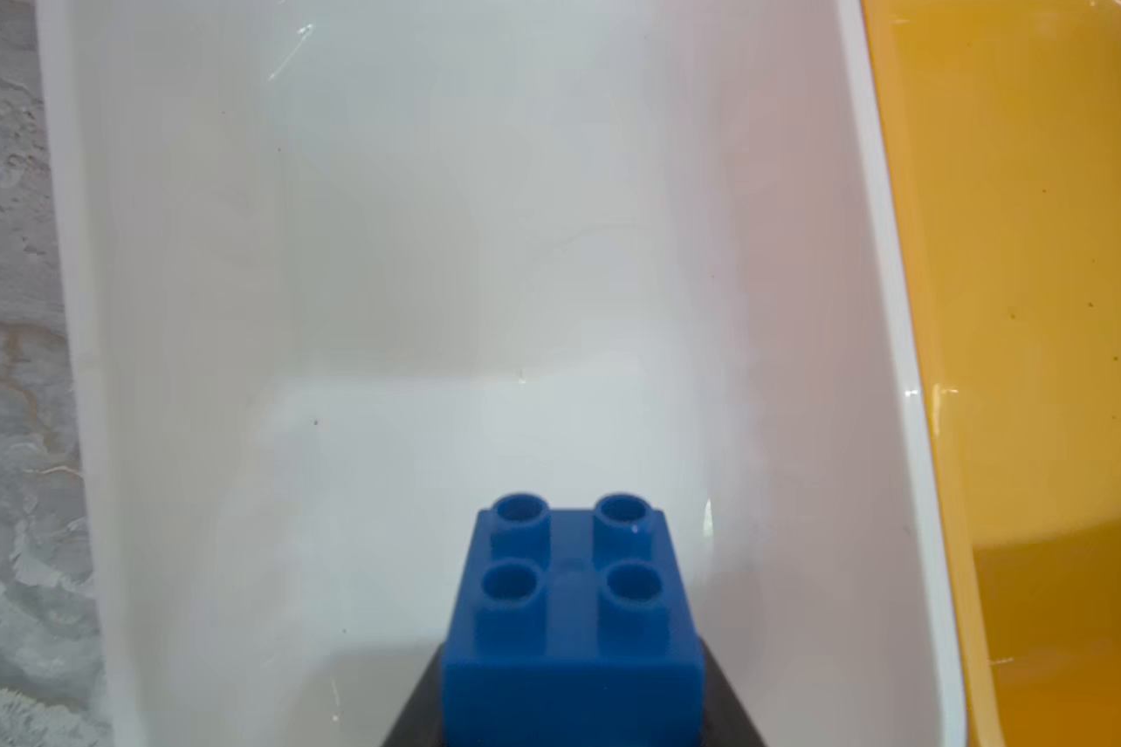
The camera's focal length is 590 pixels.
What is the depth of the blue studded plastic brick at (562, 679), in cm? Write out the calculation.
Physical size ≈ 3.2 cm
Edge pixels: (442, 679), (705, 679)
Size in the image = 705 - 442 = 263 px
Depth = focal length * physical size / size in the image = 590 * 3.2 / 263 = 7.2 cm
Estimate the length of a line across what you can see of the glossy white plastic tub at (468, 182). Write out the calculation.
Physical size ≈ 16.3 cm
Edge pixels: (74, 390), (906, 299)
Size in the image = sqrt((906 - 74)^2 + (390 - 299)^2) = 837 px
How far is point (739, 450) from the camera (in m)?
0.185
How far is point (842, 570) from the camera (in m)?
0.151
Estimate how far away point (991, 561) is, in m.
0.193
